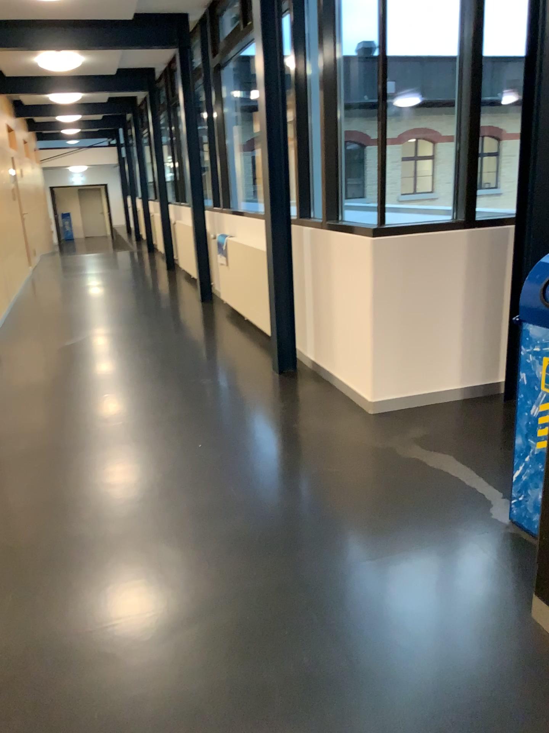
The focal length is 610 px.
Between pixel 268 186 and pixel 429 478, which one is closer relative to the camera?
pixel 429 478

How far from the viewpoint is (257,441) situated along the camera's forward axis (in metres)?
3.44

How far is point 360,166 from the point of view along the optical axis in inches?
178

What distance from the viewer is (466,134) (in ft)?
11.3

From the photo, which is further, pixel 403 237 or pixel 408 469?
pixel 403 237

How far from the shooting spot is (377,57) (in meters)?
3.31

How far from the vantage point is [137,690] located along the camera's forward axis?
176 centimetres

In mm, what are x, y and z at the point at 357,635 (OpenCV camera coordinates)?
(267, 880, 1925)

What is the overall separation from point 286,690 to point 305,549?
692 mm

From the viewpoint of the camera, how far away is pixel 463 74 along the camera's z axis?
3371 millimetres

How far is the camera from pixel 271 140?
418cm

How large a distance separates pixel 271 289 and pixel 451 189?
1469 mm

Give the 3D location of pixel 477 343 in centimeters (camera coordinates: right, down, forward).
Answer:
(129, -9, 383)

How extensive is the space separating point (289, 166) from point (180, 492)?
2416mm

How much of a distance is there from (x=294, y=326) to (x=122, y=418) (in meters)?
1.48

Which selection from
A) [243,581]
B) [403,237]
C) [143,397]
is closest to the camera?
[243,581]

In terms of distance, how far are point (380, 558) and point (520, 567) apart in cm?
51

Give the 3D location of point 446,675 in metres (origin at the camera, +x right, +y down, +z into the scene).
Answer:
(0.50, 0.92, 1.76)

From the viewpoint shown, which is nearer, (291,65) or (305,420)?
(305,420)

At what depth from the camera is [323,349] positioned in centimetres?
433

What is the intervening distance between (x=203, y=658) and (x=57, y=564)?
2.71 feet

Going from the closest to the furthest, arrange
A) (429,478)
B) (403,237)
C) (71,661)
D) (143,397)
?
(71,661), (429,478), (403,237), (143,397)

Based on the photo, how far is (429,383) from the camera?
3.81 meters
